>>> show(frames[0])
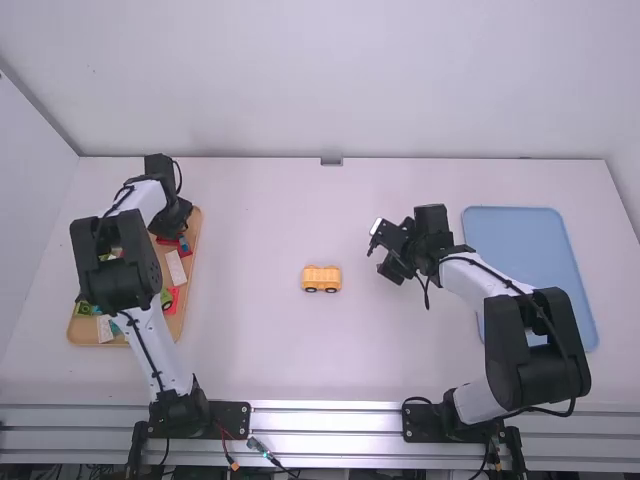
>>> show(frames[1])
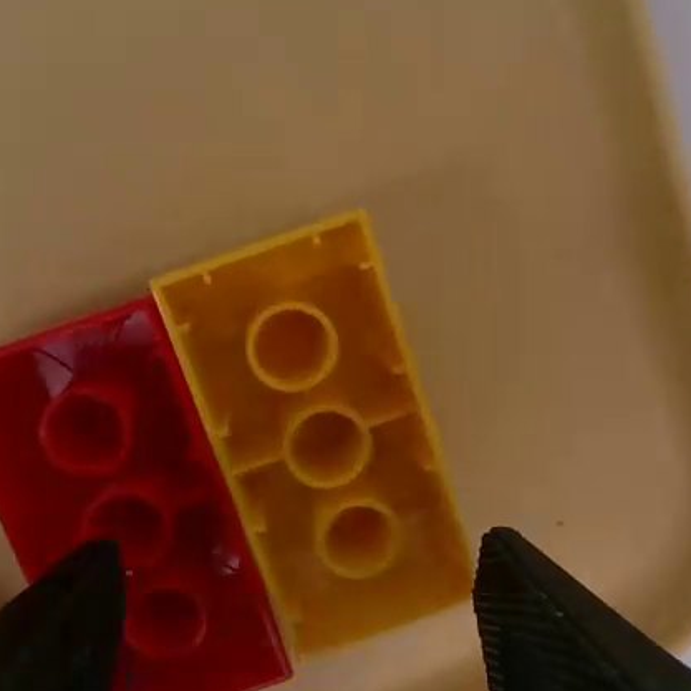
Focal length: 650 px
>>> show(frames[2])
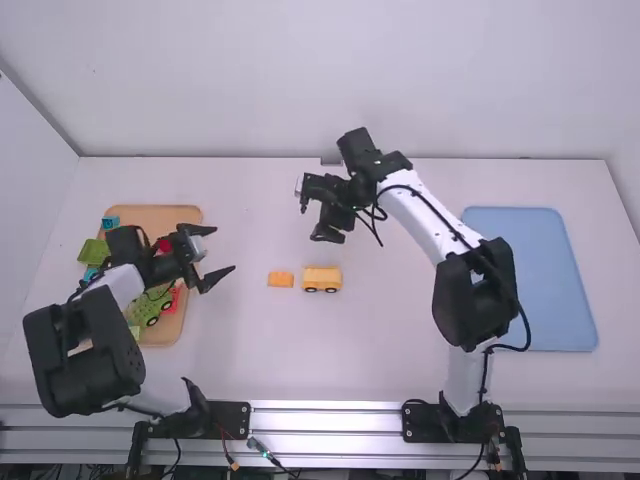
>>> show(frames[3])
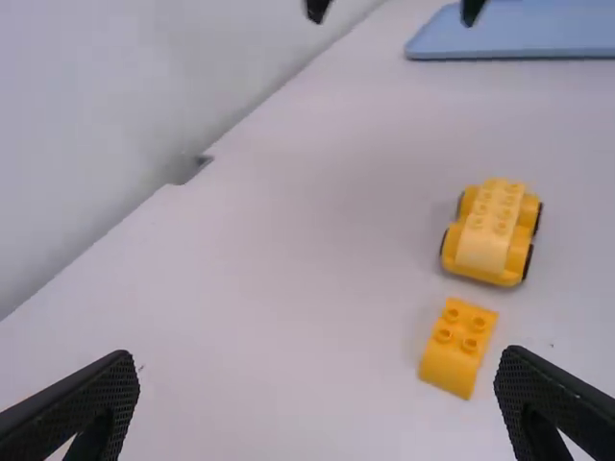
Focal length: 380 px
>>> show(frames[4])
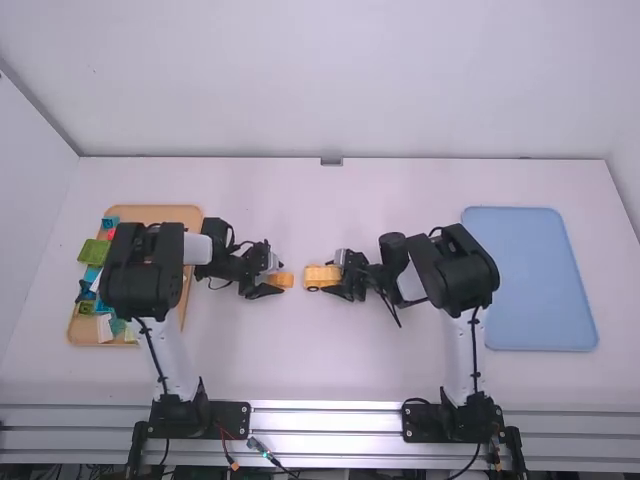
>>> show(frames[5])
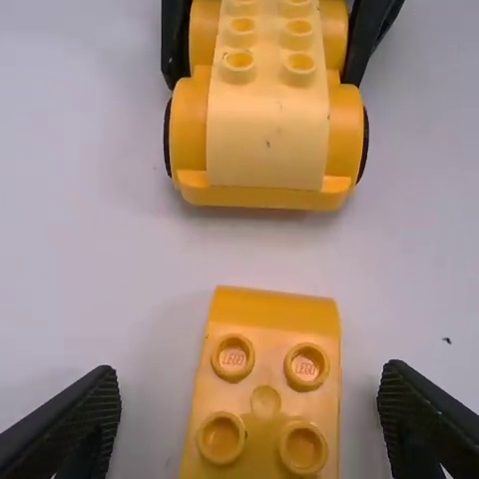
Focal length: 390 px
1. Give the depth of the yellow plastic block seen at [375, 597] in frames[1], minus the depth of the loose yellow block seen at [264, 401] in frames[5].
0.9 inches.
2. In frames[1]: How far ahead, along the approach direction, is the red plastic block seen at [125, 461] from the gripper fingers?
0.3 inches.
